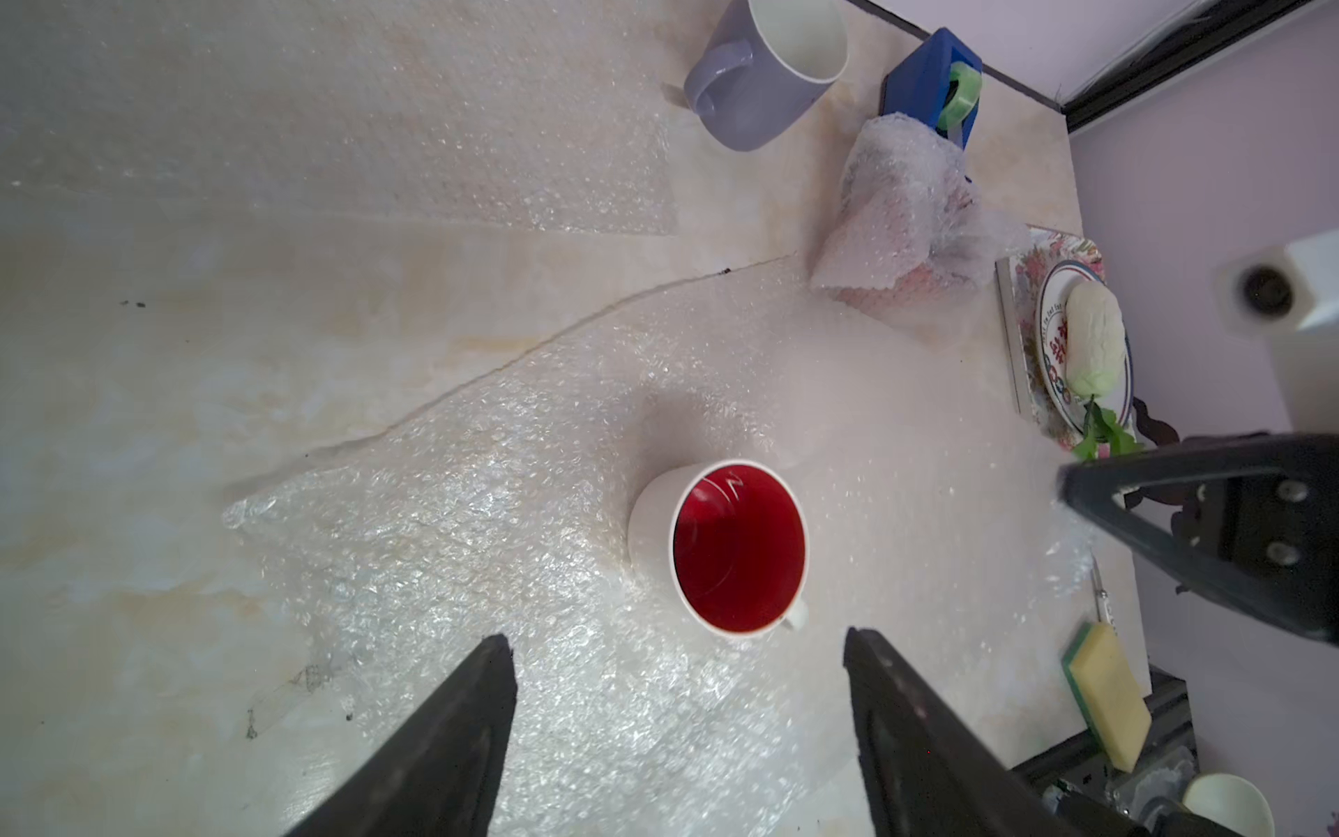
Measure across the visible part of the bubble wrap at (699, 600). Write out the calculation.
Real span ≈ 34.1 cm
Edge pixels: (568, 331), (795, 798)
Apparent span = sqrt((795 - 568)^2 + (798 - 331)^2) = 519 px
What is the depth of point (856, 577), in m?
0.377
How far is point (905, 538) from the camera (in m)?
0.407
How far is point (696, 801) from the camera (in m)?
0.299
